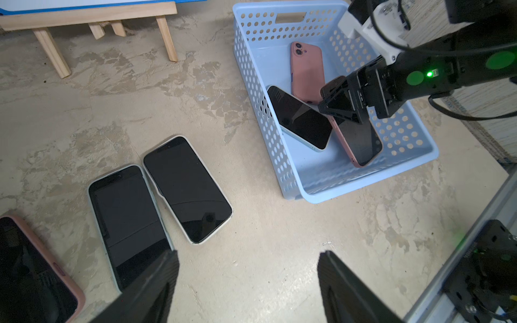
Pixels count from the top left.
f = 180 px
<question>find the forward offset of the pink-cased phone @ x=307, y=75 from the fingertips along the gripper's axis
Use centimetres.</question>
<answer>34.7 cm.</answer>
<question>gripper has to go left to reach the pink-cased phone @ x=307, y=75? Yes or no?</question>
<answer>No.</answer>
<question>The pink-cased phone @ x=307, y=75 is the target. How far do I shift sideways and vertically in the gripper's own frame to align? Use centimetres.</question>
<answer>Right: 12.0 cm, up: 5.9 cm.</answer>
